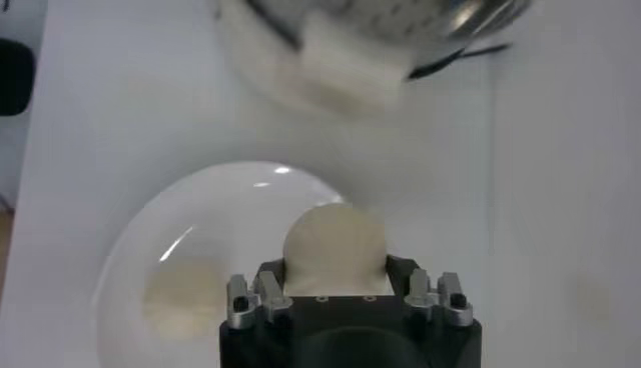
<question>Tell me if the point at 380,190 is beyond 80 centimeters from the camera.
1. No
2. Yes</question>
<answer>1</answer>
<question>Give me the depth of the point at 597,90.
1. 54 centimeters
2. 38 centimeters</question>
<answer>2</answer>
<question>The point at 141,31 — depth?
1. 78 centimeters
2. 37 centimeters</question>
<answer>2</answer>
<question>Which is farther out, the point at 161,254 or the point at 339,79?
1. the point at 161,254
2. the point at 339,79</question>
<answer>1</answer>
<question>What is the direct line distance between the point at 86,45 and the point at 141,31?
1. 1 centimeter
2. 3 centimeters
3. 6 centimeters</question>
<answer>3</answer>
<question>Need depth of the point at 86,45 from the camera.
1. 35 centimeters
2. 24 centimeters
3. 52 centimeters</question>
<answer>1</answer>
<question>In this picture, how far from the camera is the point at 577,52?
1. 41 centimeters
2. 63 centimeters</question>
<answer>1</answer>
